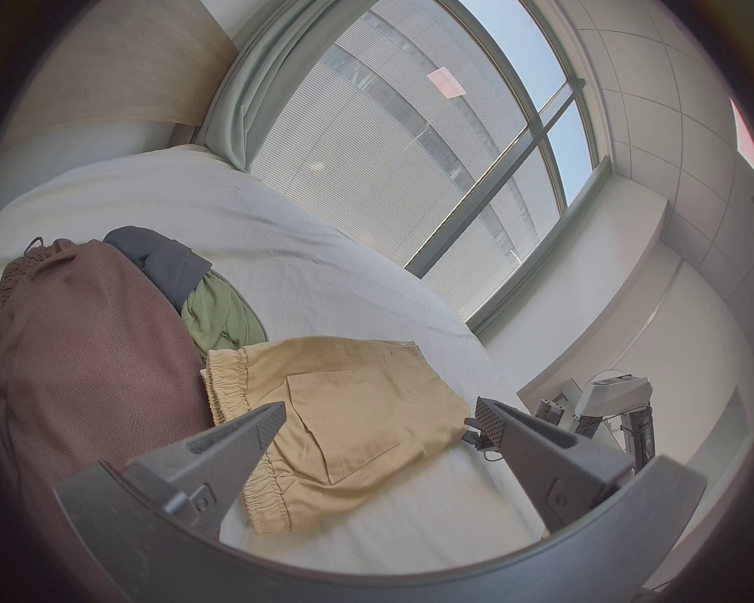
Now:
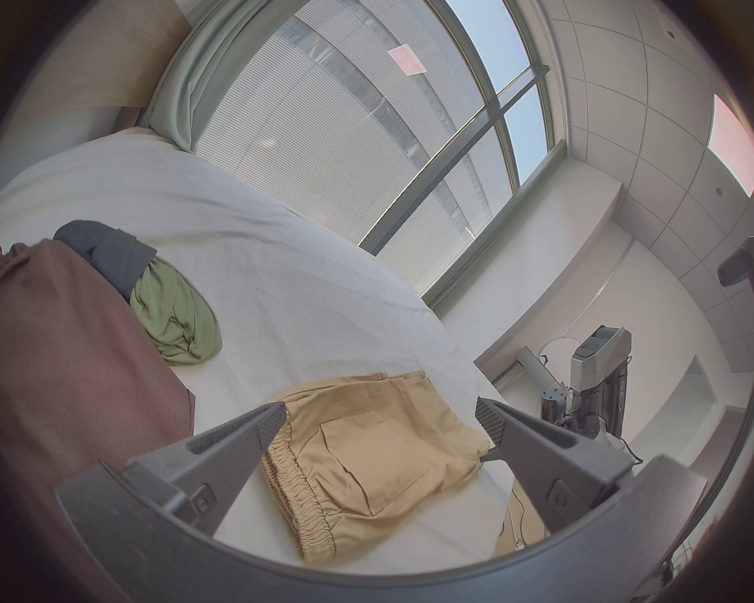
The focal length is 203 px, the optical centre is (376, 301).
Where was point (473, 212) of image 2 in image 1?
[519, 235]
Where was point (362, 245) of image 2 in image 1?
[407, 268]
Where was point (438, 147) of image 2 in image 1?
[483, 169]
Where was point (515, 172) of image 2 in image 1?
[561, 193]
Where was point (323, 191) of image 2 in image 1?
[371, 214]
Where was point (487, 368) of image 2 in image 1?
[530, 401]
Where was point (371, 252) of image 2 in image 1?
[417, 275]
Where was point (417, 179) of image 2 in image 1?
[463, 202]
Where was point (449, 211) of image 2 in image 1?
[493, 233]
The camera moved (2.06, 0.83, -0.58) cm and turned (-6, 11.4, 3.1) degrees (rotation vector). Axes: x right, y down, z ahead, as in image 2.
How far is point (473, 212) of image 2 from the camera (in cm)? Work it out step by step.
Same point in image 1: (519, 235)
Lens distortion: too large to triangulate
Estimated depth ≈ 181.3 cm
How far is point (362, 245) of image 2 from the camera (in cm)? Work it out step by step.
Same point in image 1: (407, 268)
Lens distortion: small
Without the rotation = (407, 268) rotated by (6, -11.4, -3.1) degrees = (364, 246)
Parallax in x = 364 - 362 = 2 px, too small to triangulate
Estimated depth ≈ 158.5 cm
